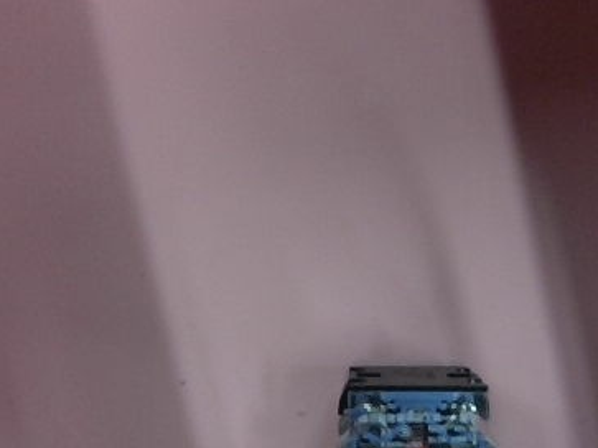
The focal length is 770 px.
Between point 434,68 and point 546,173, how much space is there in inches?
1.56

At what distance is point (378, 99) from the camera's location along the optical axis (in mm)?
198

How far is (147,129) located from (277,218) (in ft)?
0.130

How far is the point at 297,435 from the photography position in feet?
0.663

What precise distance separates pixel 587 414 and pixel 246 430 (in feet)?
0.302

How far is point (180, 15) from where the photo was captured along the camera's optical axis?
20.1 cm

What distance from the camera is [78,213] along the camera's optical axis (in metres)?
0.204

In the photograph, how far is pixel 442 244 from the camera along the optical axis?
198 millimetres

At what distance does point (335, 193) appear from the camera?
0.200 metres

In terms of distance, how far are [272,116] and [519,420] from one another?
0.340 feet

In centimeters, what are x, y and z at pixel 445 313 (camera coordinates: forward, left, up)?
(19.9, -3.9, -2.4)

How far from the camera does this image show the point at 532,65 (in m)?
0.196

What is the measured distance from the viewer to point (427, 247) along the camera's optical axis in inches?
7.82

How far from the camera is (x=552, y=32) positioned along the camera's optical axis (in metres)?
0.195

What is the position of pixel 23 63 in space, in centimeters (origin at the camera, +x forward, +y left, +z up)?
(20.4, 6.9, 4.0)

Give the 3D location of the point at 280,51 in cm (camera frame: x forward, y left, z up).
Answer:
(20.0, 0.4, 4.3)

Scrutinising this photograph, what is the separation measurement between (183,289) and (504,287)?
8.4 cm

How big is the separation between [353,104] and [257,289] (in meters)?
0.054
